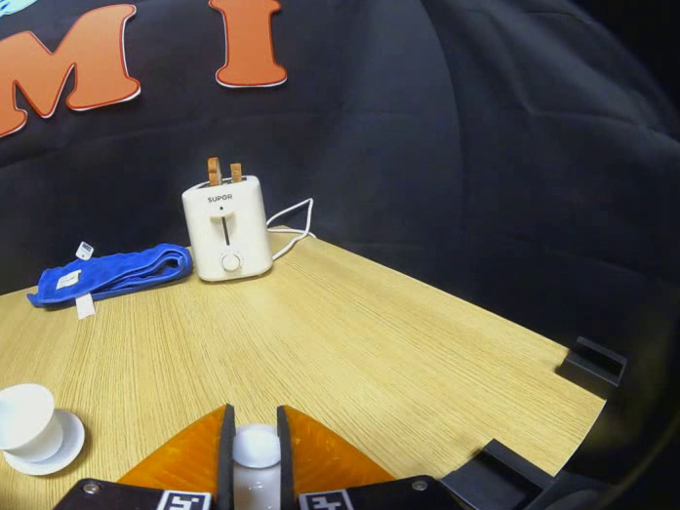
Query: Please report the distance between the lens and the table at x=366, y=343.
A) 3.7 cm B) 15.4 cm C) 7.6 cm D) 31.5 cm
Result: D
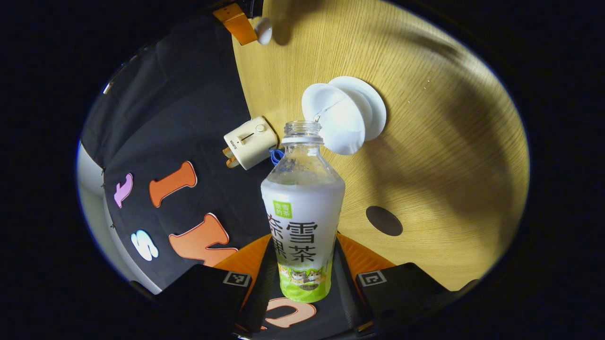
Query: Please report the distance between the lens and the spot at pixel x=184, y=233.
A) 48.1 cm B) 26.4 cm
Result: A
